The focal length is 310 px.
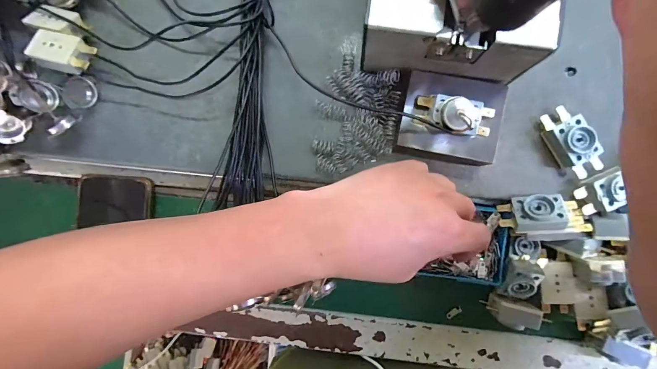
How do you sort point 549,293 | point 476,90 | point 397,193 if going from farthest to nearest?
point 549,293, point 476,90, point 397,193

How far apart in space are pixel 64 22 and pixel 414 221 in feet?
1.143

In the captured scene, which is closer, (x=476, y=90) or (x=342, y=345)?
(x=476, y=90)

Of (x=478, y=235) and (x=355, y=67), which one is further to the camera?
(x=355, y=67)

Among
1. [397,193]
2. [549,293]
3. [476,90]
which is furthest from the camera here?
[549,293]

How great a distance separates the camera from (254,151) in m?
0.285

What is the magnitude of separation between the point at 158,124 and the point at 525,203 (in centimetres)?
33.8

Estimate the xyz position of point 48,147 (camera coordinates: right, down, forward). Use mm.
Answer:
(-267, -35, 300)

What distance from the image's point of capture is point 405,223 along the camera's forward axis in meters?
0.189

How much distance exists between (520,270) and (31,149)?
46.8 cm

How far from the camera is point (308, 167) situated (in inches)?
11.50

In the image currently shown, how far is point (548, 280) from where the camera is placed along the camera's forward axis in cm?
28.8

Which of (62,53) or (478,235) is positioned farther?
(62,53)

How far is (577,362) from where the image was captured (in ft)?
0.991

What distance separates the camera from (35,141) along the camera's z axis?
0.971ft

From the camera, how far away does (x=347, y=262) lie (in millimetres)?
181

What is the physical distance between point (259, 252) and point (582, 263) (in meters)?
0.274

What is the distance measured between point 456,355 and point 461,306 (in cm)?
4.8

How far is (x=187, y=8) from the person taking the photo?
0.289 m

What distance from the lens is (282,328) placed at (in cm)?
32.0

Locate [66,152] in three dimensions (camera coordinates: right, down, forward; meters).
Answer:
(-0.255, -0.032, 0.305)

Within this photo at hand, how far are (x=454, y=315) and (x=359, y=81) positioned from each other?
0.246m

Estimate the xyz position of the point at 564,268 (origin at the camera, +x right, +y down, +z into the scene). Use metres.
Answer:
(0.213, 0.076, 0.283)
